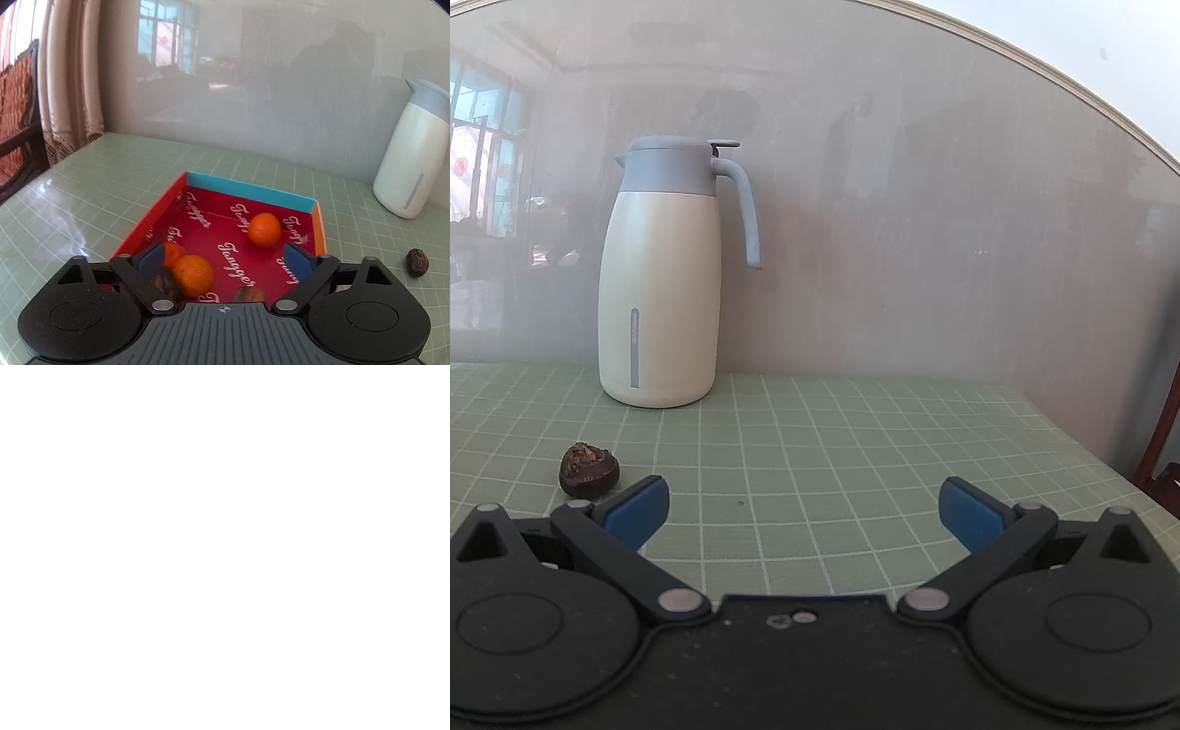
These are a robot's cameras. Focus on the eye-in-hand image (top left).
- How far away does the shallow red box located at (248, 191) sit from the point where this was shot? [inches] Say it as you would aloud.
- ten inches
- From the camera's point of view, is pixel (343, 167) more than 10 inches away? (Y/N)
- Y
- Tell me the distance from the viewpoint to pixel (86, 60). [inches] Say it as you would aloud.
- fifteen inches
